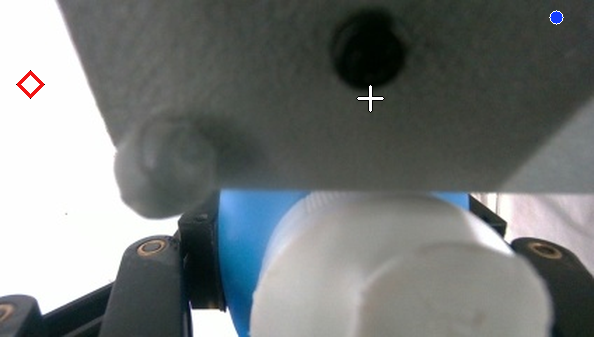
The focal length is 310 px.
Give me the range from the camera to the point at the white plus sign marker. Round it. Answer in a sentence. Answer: The depth of the point at the white plus sign marker is 2 in.
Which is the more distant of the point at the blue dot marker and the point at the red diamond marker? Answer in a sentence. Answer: From the camera's viewpoint, the farther of the point at the blue dot marker and the point at the red diamond marker is the point at the red diamond marker.
